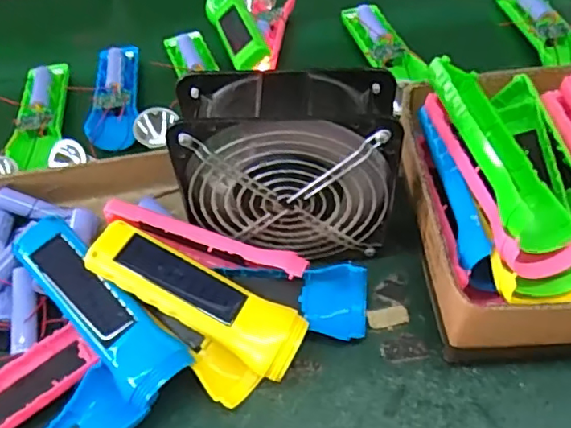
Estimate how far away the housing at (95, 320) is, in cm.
39.5
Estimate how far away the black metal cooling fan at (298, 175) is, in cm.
41.2
